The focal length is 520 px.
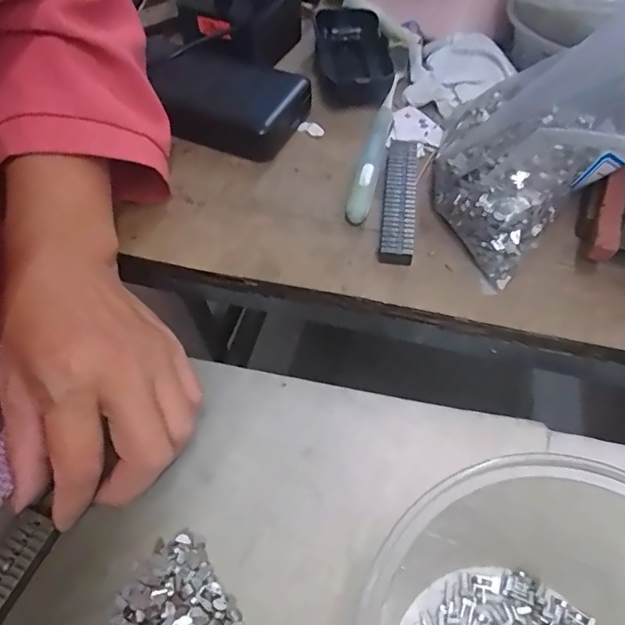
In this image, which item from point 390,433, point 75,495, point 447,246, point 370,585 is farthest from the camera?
point 447,246

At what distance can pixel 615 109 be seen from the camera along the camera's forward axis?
1.029ft

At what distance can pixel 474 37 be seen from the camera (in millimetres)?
369

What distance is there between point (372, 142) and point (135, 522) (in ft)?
0.87

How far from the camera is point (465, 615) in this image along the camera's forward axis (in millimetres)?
222

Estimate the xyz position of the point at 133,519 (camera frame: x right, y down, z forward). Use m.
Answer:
(-0.083, 0.095, 0.241)

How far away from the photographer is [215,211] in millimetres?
320

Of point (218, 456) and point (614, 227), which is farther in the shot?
point (614, 227)

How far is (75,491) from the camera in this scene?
0.698 ft

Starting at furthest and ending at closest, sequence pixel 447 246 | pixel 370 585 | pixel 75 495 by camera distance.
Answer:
1. pixel 447 246
2. pixel 75 495
3. pixel 370 585

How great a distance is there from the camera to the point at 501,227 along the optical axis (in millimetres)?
273

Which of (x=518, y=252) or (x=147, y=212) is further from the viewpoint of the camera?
(x=147, y=212)

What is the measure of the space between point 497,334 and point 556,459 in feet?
0.34

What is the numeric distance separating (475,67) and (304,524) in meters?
0.33

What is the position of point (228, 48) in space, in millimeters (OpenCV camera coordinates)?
(-63, -198, 386)

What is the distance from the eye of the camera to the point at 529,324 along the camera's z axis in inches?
10.56

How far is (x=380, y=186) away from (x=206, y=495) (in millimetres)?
203

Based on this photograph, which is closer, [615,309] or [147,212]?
[615,309]

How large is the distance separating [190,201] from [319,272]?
10.1cm

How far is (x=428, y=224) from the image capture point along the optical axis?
0.31 meters

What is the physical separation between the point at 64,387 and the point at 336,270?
0.15 m

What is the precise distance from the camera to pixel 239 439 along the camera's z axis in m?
0.27

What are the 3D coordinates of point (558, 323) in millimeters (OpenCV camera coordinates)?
(128, 6, 269)
